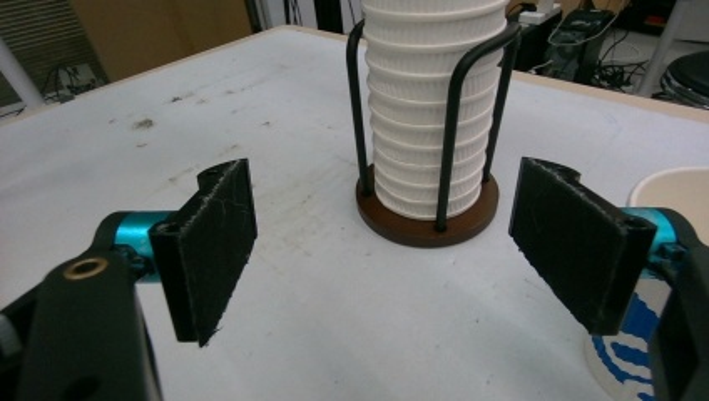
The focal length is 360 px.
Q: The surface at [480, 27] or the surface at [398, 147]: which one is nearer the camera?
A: the surface at [480, 27]
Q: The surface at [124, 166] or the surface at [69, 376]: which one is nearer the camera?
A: the surface at [69, 376]
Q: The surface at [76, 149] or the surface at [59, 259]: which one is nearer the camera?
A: the surface at [59, 259]
